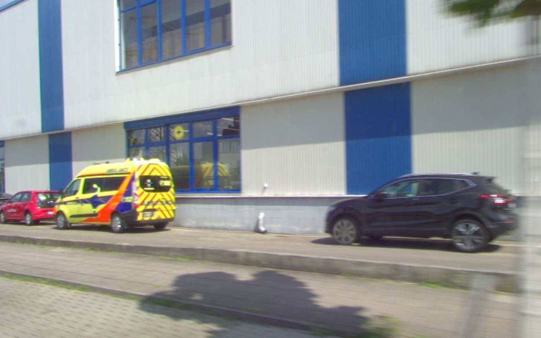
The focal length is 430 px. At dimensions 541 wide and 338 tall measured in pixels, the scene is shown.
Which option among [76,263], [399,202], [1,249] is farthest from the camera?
[1,249]

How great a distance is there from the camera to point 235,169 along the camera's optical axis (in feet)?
49.7

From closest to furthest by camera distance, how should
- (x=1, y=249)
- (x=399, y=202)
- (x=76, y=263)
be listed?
1. (x=76, y=263)
2. (x=399, y=202)
3. (x=1, y=249)

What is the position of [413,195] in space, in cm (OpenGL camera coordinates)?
(312, -56, -932)

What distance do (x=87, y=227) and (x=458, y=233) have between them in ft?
46.8

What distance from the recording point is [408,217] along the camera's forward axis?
30.2 feet

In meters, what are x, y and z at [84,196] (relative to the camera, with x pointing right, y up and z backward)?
(-6.59, -0.94, -15.76)

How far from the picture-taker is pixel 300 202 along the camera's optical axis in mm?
13439

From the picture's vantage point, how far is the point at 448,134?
10970 mm

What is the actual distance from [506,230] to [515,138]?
2849 mm

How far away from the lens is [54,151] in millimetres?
21691

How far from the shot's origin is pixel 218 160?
15655 mm

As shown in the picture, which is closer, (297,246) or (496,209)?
(496,209)

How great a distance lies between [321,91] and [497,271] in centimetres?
744

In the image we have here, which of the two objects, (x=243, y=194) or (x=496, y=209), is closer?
(x=496, y=209)

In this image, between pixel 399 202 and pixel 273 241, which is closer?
pixel 399 202

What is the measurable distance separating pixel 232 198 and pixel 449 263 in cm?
882

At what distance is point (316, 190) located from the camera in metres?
13.2

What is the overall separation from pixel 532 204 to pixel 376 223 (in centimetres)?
725

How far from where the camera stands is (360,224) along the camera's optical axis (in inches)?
390

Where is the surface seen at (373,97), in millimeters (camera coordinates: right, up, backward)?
(2905, 1935, -12177)

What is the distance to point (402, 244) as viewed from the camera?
33.3 ft

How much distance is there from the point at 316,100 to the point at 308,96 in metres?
0.30
